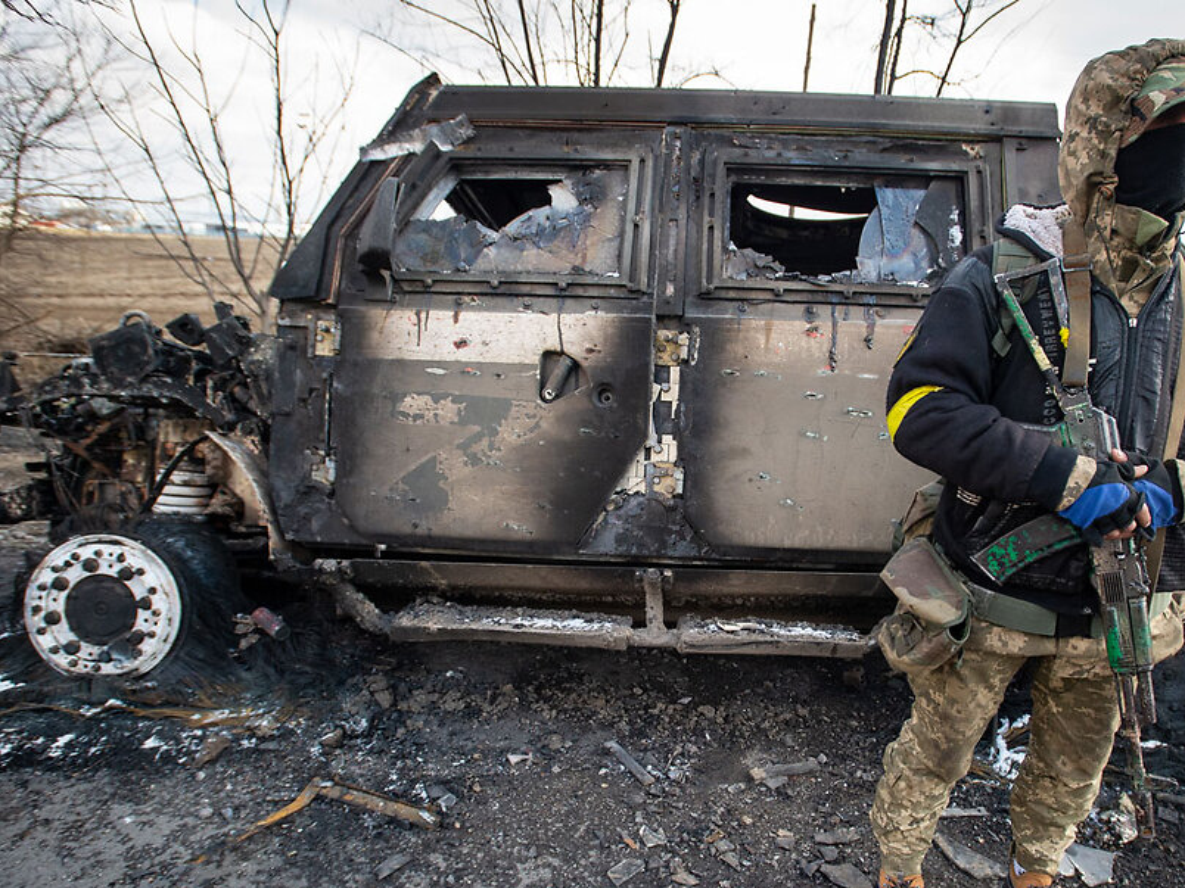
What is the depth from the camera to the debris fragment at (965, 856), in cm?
249.2
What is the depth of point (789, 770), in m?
2.934
